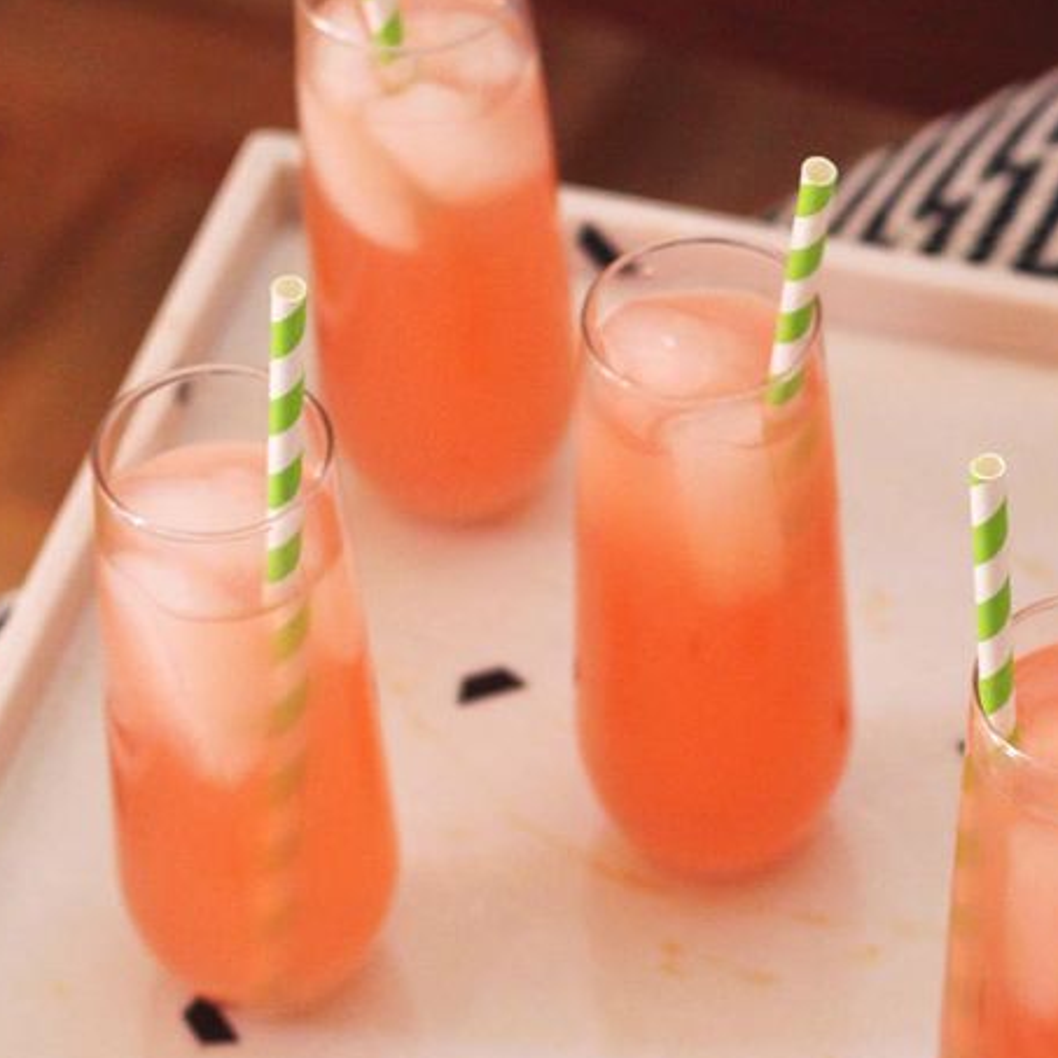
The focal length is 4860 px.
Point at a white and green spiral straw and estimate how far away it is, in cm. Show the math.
Location: (283, 613)
Endpoints: (274, 968), (288, 276)
Size in pixels = sqrt((288 - 274)^2 + (968 - 276)^2) = 692 px
True size: about 14.0 cm
Depth = focal length * true size / size in pixels = 4860 * 14.0 / 692 = 98.3 cm
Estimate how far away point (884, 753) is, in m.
1.116
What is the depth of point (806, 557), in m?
1.028
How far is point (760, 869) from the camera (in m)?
1.090
